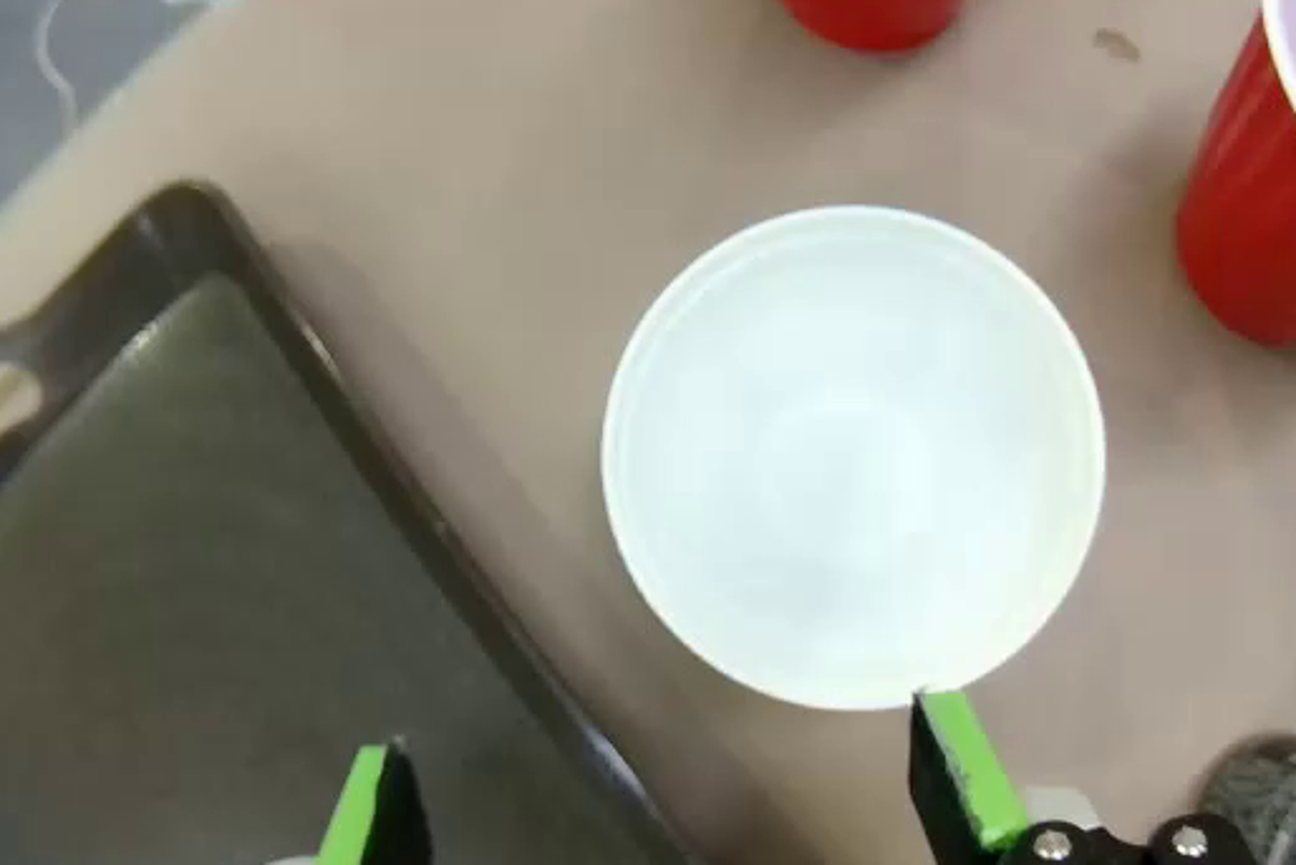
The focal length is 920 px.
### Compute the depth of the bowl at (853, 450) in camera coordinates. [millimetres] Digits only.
219

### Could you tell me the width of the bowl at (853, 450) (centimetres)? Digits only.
11.2

